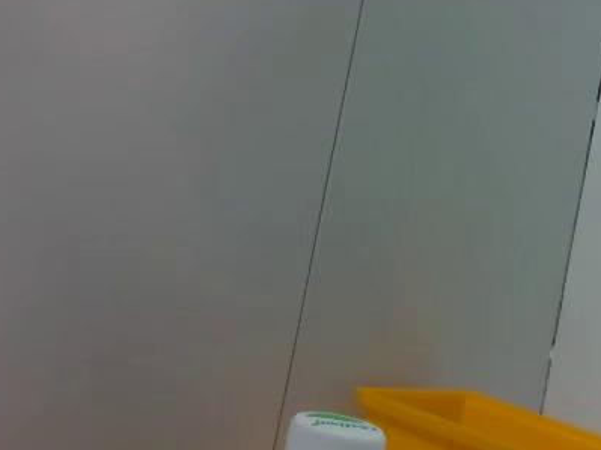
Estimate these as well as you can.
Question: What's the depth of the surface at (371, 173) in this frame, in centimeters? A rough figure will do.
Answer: About 72 cm from the camera.

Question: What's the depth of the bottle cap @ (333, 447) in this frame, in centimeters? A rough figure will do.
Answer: About 29 cm from the camera.

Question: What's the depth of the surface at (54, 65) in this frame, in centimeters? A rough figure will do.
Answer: About 51 cm from the camera.

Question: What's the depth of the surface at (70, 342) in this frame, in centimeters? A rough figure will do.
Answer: About 54 cm from the camera.

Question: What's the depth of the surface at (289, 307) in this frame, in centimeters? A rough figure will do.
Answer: About 67 cm from the camera.

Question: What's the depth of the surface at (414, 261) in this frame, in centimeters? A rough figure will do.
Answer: About 78 cm from the camera.

